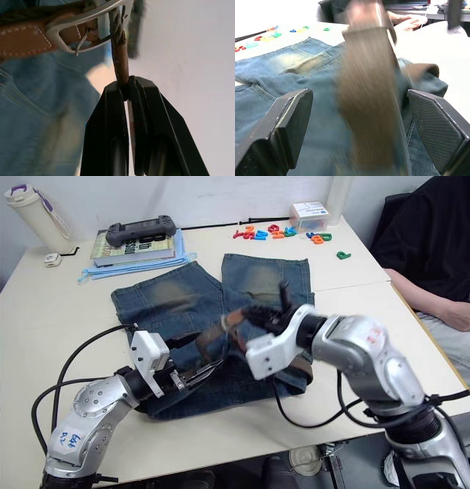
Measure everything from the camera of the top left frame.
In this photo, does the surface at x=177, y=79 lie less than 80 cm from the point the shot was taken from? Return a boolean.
true
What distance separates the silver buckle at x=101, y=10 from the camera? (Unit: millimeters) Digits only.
76
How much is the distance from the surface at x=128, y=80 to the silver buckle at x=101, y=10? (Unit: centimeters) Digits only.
3.4
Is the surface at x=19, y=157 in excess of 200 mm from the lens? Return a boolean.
true
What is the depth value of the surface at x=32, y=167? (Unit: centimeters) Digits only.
27.4
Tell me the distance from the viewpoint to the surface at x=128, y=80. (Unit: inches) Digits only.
3.5
